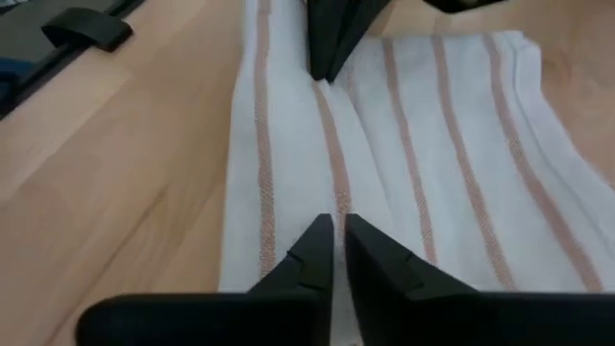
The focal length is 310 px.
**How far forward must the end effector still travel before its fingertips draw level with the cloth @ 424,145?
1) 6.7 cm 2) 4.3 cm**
1) 6.7 cm

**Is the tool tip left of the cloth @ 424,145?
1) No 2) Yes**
2) Yes

